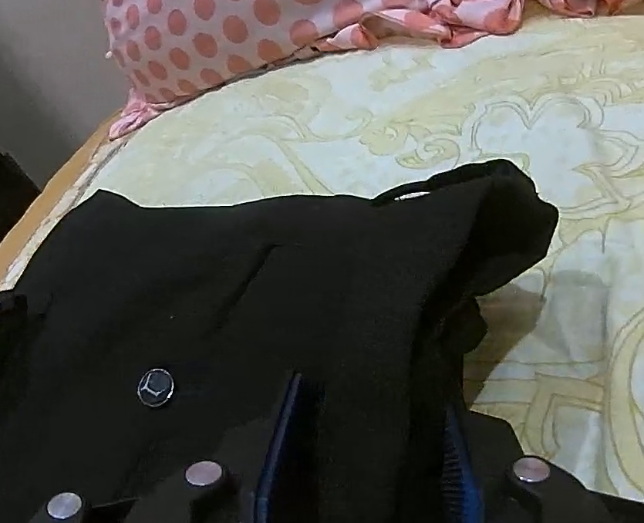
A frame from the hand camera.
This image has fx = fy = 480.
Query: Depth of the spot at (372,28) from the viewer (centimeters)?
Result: approximately 32.9cm
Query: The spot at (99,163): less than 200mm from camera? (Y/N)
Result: N
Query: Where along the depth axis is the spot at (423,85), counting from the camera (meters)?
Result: approximately 0.260m
